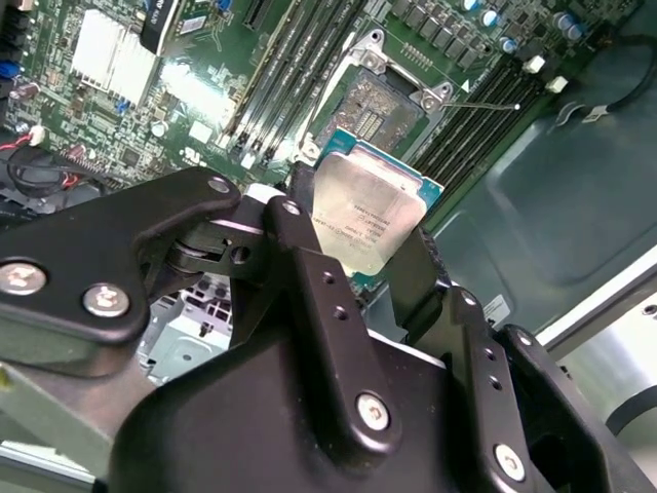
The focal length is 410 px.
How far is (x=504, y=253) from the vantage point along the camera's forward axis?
239 mm

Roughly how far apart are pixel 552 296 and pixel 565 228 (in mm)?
40

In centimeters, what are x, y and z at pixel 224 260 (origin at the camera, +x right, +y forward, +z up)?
(-2.7, 10.7, -0.4)

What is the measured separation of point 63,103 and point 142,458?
0.981 feet

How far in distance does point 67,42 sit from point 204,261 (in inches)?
9.41

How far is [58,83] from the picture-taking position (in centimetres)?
26.8

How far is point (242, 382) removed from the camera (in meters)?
0.07

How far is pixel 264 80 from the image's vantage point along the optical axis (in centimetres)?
26.1

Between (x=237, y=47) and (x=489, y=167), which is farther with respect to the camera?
(x=489, y=167)

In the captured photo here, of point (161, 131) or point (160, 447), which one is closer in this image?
point (160, 447)

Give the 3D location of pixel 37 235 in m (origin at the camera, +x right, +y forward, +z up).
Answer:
(-0.049, 0.068, 0.001)

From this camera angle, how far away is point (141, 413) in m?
0.06

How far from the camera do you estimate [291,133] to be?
11.02 inches

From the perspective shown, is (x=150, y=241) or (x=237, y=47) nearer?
(x=150, y=241)

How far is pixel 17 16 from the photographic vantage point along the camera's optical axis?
241 millimetres

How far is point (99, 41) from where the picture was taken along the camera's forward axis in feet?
0.80

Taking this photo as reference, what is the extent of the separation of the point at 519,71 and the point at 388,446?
25.8 cm

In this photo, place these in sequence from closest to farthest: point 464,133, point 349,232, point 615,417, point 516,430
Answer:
point 516,430, point 349,232, point 464,133, point 615,417

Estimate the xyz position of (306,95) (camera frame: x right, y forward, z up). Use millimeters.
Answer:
(-14, 265, 97)

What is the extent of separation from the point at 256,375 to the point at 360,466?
22 mm

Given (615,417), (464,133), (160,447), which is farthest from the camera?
(615,417)

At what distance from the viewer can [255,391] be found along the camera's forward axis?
2.60 inches

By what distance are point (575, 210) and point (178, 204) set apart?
0.20 meters
